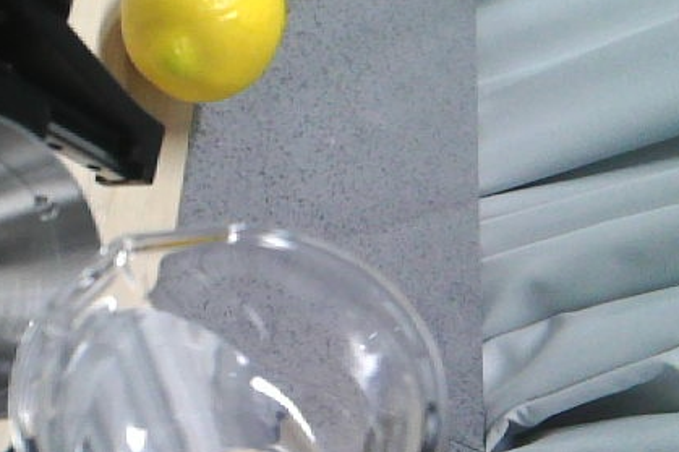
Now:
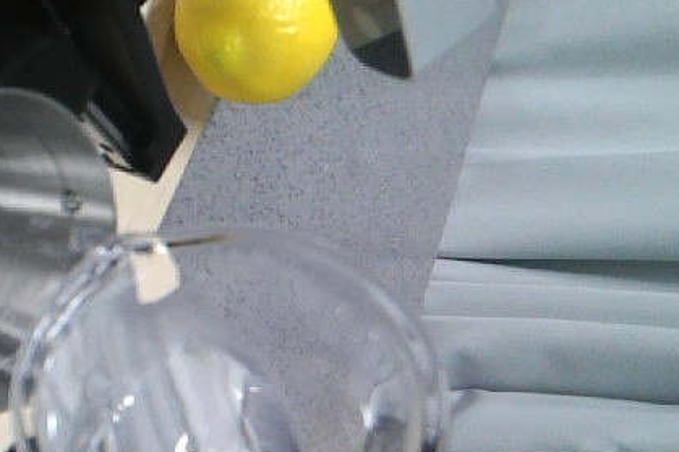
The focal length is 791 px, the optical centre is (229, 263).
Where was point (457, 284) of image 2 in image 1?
[508, 216]
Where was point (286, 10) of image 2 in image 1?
out of view
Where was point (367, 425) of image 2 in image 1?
moved
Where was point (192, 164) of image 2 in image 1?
[191, 176]
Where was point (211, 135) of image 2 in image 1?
[203, 144]
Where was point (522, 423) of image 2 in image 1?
[616, 332]
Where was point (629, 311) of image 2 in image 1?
out of view
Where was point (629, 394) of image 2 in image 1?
out of view
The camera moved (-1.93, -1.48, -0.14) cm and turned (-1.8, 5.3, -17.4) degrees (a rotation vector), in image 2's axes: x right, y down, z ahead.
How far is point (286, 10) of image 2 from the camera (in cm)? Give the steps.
Same point in image 1: out of view, so can't triangulate
Estimated depth ≈ 28.9 cm
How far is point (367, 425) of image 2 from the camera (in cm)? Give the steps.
Same point in image 1: it moved, so can't triangulate
Estimated depth ≈ 11.0 cm
